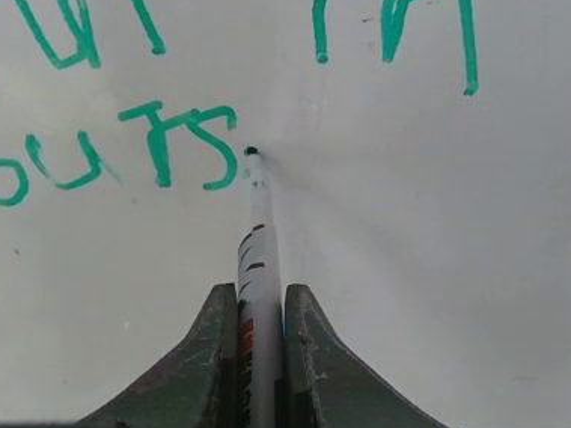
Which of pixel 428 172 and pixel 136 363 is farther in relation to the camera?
pixel 136 363

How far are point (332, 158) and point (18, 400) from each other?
0.174 meters

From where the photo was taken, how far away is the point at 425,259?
0.208m

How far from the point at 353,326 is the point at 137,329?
7.9 centimetres

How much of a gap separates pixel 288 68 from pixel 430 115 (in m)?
0.041

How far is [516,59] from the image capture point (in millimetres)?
166

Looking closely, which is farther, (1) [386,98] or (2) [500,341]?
(2) [500,341]

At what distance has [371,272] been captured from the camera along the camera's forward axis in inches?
8.38

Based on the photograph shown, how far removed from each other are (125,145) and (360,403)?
133 millimetres

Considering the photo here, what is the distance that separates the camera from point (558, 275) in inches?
8.14

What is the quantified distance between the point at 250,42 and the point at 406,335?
0.383 feet

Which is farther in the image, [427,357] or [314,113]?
[427,357]

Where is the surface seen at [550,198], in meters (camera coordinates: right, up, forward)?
(0.078, 0.005, 0.190)

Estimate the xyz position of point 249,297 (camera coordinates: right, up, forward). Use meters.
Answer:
(-0.007, -0.016, 0.124)

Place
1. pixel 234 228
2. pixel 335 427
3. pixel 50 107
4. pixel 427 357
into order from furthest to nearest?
pixel 427 357
pixel 234 228
pixel 50 107
pixel 335 427

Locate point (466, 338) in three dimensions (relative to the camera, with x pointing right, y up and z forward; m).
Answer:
(0.063, -0.043, 0.227)

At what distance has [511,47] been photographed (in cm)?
16.4

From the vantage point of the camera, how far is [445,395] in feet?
0.808

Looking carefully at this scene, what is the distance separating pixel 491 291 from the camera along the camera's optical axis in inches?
8.39

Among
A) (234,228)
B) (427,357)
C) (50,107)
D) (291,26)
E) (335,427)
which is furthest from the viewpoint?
(427,357)

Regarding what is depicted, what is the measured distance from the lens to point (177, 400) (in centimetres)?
8.0

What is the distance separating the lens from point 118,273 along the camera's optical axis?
22.3cm
